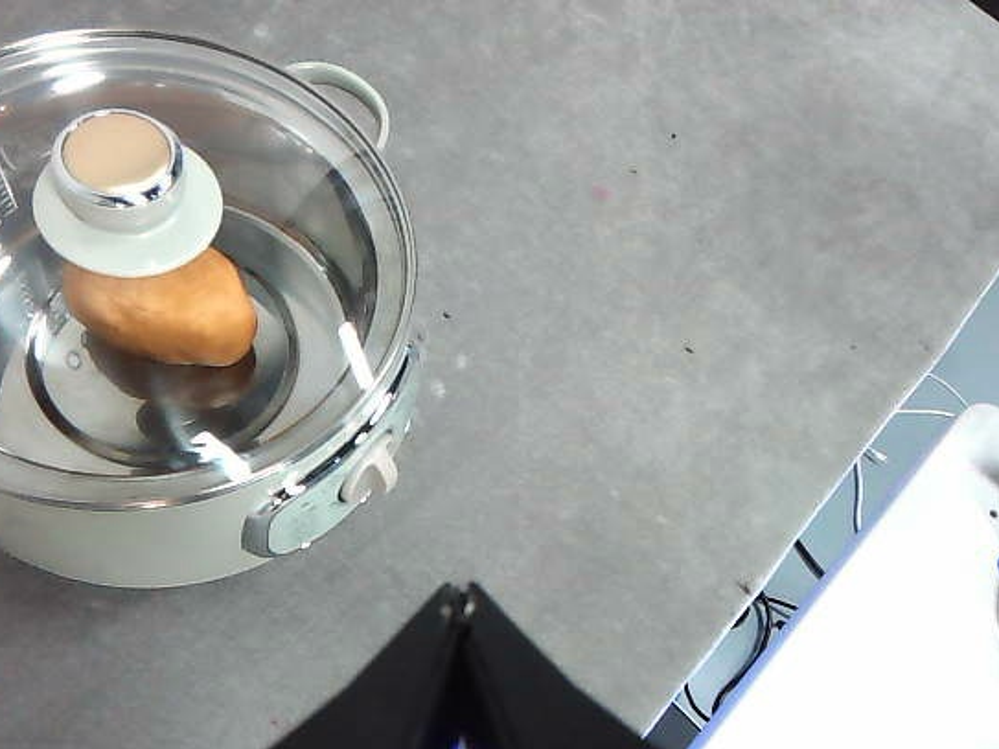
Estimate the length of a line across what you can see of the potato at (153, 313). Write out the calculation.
Actual size: about 8.0 cm
Endpoints: (81, 322), (253, 303)
Apparent size = sqrt((253 - 81)^2 + (322 - 303)^2) = 173 px
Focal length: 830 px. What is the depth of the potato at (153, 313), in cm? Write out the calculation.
Distance = focal length * actual size / apparent size = 830 * 8.0 / 173 = 38.4 cm
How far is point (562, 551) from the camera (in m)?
0.490
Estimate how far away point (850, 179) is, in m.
0.648
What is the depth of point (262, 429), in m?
0.450
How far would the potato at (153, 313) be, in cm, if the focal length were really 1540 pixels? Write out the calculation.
Distance = focal length * actual size / apparent size = 1540 * 8.0 / 173 = 71.2 cm
